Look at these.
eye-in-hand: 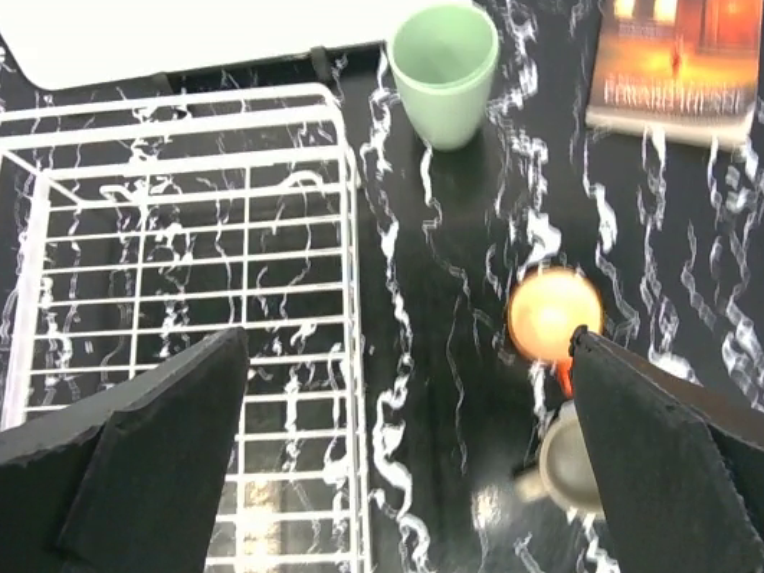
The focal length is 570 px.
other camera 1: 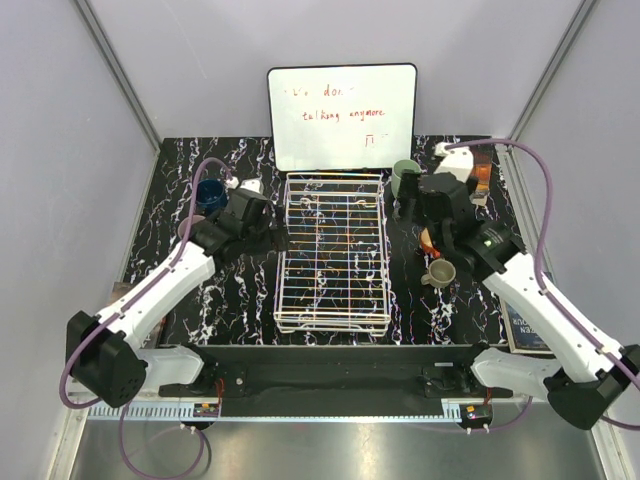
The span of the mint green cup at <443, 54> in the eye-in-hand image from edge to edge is 72 millimetres.
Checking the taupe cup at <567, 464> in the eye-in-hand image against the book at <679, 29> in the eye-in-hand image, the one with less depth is the taupe cup.
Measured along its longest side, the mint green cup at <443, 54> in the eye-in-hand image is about 108 millimetres.
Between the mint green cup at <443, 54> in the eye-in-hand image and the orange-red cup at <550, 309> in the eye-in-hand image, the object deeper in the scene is the mint green cup.
